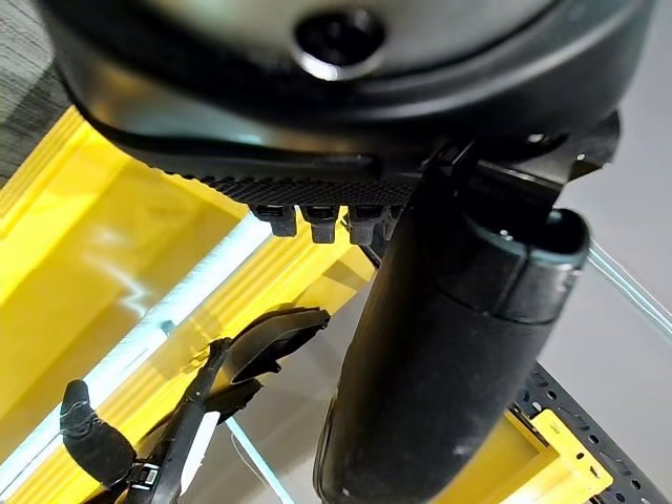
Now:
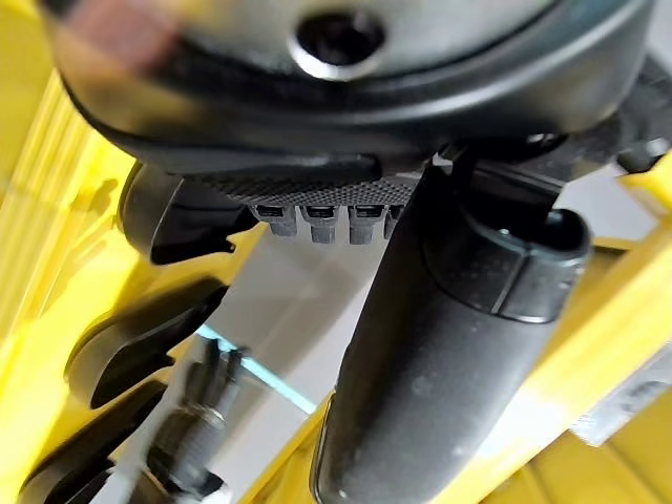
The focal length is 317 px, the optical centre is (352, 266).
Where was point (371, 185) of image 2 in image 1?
on the gripper
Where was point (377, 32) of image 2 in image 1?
on the gripper
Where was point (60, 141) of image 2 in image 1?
[215, 310]
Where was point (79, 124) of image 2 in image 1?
[229, 305]
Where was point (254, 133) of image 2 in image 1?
on the gripper
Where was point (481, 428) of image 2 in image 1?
on the gripper
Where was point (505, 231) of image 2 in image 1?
on the gripper
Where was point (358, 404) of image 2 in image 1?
on the gripper
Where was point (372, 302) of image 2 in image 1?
on the gripper
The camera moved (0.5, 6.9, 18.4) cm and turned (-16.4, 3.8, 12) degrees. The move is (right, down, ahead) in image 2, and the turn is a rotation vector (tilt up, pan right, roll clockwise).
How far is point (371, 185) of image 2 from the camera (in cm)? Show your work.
Match in image 1: it moves with the camera, so can't triangulate
Depth: about 8.3 cm
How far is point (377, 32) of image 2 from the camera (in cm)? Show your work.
Match in image 1: it moves with the camera, so can't triangulate
Depth: about 4.0 cm
